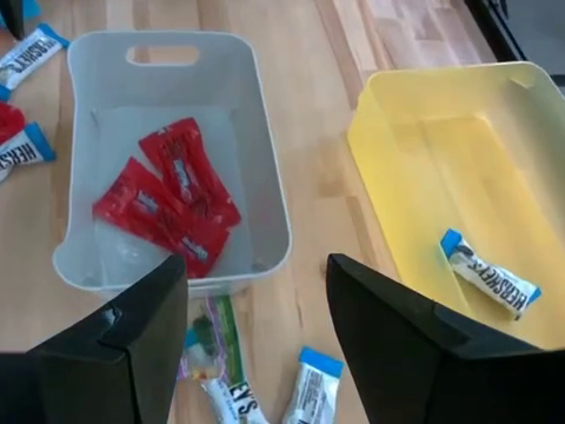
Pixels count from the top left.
Lining my fingers up with the yellow bin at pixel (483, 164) takes a sideways move of 0.241 m right.
Measured left/right from the fingertips, the red candy packet at pixel (171, 146) sits 0.062 m left.
The range from the camera to the red candy packet at pixel (171, 146) is 0.326 m.
Ignoring sideways offset, the yellow bin is ahead of the fingertips along the gripper's axis by 0.274 m.
